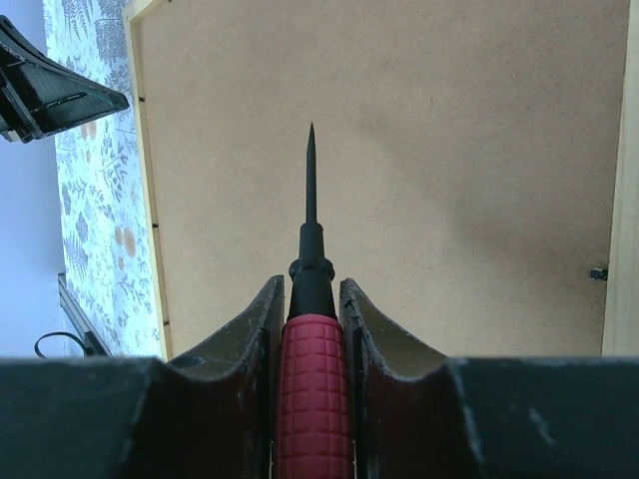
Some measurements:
greater camera distance (pixel x=608, y=32, pixel x=166, y=189) - pixel x=166, y=189
pixel x=479, y=229 to pixel x=602, y=248 straight line - 4.5cm
d(pixel x=288, y=127, pixel x=637, y=241) - 18.5cm
closest to lens, pixel x=288, y=127 or pixel x=479, y=229 - pixel x=479, y=229
